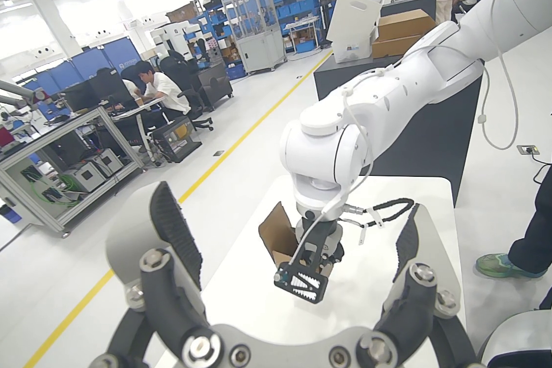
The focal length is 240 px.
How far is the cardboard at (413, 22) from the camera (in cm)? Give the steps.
True size ≈ 22.6 cm
Edge pixels: (378, 28), (433, 20)
Size in pixels = √((433 − 378)² + (28 − 20)²) = 56 px
Depth = focal length × true size / size in pixels = 240 × 22.6 / 56 = 96.9 cm
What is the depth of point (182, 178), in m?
2.64
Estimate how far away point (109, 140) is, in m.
2.93
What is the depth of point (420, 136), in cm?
118.1
